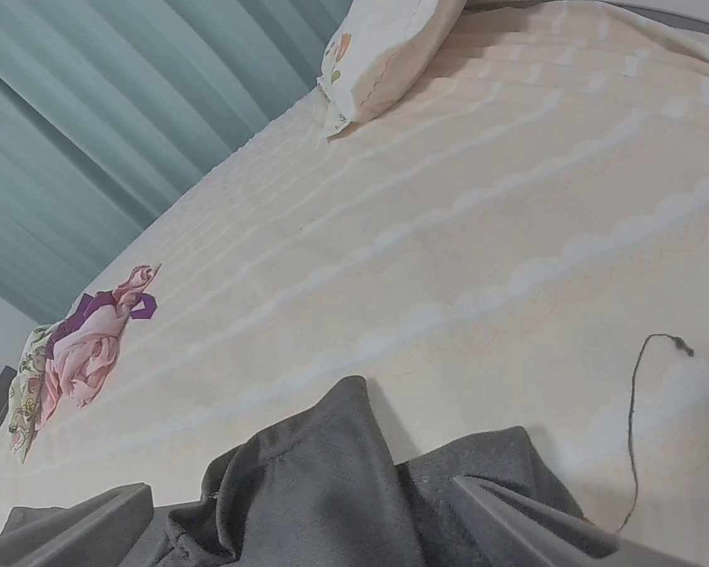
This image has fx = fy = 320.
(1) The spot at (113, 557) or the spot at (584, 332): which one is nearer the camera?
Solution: The spot at (113, 557) is closest.
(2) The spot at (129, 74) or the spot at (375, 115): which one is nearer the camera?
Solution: The spot at (375, 115) is closest.
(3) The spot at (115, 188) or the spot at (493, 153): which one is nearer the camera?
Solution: The spot at (493, 153) is closest.
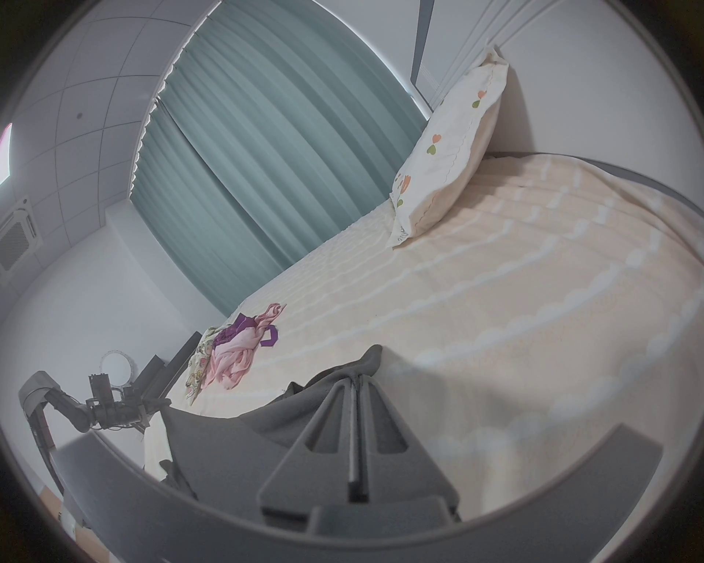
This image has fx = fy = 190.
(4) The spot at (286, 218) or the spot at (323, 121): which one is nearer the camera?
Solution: The spot at (323, 121) is closest.
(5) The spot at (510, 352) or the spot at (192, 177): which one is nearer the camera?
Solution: The spot at (510, 352) is closest.
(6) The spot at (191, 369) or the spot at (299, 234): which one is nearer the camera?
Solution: The spot at (191, 369) is closest.
